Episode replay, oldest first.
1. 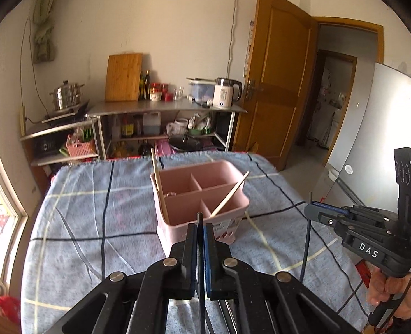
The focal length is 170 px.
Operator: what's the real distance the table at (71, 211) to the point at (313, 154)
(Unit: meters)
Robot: Around 3.441m
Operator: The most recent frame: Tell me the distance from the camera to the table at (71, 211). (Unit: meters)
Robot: Around 0.319m
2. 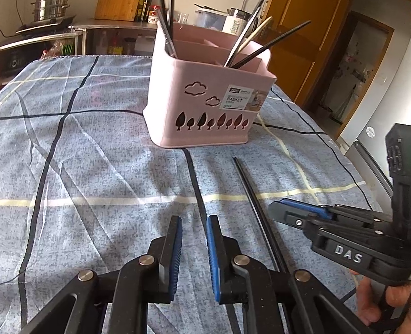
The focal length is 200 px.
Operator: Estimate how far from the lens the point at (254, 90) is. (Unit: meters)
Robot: Around 0.232m
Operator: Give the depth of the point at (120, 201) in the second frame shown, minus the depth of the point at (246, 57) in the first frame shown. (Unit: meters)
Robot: -1.320m
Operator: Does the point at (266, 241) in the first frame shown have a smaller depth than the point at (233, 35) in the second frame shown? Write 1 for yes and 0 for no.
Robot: 0
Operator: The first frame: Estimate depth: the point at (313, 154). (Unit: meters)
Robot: Around 2.792m
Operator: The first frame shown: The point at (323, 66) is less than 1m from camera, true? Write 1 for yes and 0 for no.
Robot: 0
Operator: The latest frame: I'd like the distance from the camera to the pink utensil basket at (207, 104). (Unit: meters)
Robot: Around 0.225m
